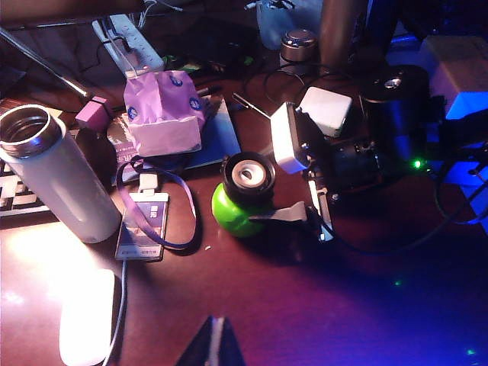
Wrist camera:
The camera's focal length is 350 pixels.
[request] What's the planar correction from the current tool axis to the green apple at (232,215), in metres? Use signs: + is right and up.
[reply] (-0.015, -0.162)
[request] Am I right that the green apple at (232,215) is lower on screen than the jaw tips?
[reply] no
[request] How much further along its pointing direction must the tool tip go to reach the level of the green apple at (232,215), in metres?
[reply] 0.290
